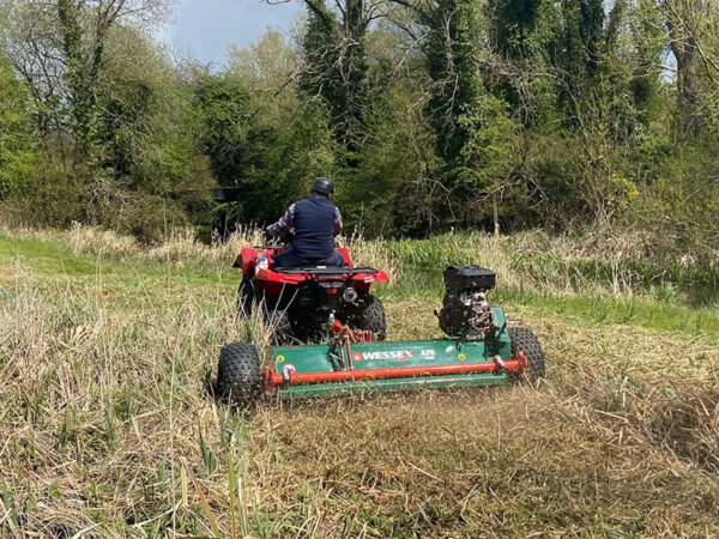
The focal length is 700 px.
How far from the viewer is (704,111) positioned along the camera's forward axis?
11.7m

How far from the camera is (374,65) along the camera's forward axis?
2603 cm

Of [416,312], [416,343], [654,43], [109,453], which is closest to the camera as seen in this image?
[109,453]

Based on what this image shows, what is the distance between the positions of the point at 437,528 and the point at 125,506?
3.75 ft

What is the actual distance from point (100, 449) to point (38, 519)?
542 mm

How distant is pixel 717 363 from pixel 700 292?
6.83 meters

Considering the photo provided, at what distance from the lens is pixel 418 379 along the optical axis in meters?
3.71

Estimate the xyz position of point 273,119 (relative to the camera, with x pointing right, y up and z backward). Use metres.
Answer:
(-3.22, 5.65, -26.27)

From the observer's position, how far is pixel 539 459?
2.94 metres

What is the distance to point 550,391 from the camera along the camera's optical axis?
151 inches

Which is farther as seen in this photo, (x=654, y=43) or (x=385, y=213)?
(x=385, y=213)

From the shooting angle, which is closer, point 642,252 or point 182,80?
point 642,252

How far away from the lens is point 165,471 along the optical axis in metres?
2.65

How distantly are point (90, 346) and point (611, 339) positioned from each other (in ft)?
12.6

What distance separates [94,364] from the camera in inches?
144

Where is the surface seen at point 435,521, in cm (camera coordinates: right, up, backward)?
(28, -92, -256)

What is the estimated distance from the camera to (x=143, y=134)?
22.0 meters

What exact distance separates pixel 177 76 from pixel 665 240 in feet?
62.5

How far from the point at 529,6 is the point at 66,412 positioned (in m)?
21.0

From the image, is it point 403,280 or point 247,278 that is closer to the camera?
point 247,278

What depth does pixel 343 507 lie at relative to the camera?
267 centimetres

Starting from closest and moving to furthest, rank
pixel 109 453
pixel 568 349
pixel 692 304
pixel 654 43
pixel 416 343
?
pixel 109 453
pixel 416 343
pixel 568 349
pixel 692 304
pixel 654 43

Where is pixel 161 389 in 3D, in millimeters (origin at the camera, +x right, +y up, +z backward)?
(-972, -590, -3428)
